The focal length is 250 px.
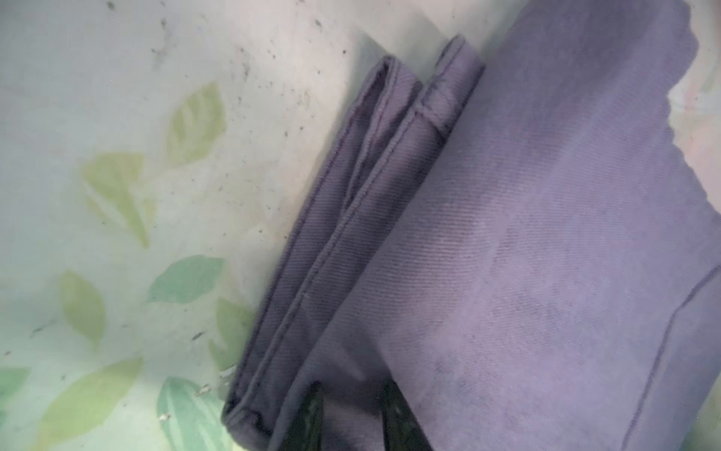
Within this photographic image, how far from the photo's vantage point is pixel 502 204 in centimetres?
8.7

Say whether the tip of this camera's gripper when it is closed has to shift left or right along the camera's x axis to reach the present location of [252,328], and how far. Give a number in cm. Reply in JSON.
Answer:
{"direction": "left", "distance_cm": 4.2}

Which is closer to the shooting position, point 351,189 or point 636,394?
point 351,189

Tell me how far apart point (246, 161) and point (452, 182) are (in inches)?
3.01

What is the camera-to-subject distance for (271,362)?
0.10m

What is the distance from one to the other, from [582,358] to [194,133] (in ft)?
0.65

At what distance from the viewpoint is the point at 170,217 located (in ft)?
0.30

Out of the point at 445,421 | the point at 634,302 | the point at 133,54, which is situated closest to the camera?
the point at 133,54

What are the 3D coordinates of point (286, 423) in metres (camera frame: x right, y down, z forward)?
(-0.024, 0.062, 0.088)

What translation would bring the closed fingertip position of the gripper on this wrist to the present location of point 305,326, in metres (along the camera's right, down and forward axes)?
(-0.019, -0.017, 0.003)

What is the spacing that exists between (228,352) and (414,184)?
9.9 cm

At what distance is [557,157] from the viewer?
0.09 m

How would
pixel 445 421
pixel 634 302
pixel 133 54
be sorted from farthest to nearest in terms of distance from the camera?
pixel 634 302 → pixel 445 421 → pixel 133 54

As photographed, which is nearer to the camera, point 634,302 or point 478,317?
point 478,317

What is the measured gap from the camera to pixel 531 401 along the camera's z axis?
11.8 centimetres

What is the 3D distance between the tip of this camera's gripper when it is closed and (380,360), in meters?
0.02

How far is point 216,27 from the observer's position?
8.9 cm

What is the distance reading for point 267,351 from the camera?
3.86 inches

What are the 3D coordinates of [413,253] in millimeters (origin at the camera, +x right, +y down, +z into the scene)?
(20, 6, 85)

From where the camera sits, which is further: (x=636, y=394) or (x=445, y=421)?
(x=636, y=394)

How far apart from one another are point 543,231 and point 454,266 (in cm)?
5.2

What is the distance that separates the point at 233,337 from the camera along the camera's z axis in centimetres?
10.3

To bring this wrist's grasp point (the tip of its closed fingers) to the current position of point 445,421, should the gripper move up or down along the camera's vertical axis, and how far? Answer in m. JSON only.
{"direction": "down", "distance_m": 0.022}

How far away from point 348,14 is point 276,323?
0.12 m

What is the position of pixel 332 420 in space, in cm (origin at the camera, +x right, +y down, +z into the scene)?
(-0.8, 6.1, 8.9)

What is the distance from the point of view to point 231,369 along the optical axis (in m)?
0.10
